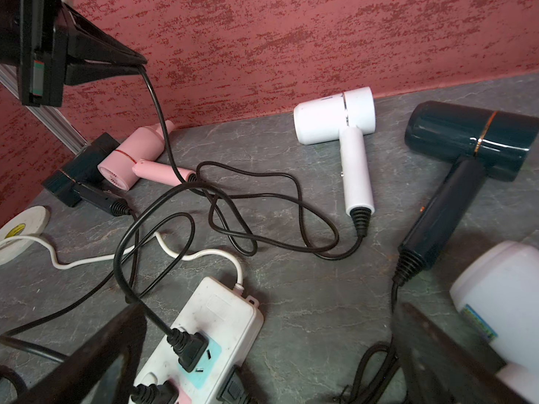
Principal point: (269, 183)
where's the power strip relative to the fingertips? xyz in cm, axes x right, y down, z forward
=> (-5.2, 7.9, 15.9)
